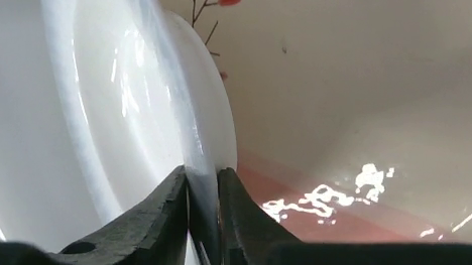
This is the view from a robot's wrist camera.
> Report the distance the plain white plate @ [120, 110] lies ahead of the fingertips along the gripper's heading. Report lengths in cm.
roughly 6.4 cm
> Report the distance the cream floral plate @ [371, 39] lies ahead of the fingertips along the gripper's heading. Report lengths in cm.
roughly 4.8 cm
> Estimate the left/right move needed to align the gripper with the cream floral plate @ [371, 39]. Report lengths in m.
right: 0.067 m
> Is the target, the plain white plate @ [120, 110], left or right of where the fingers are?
left
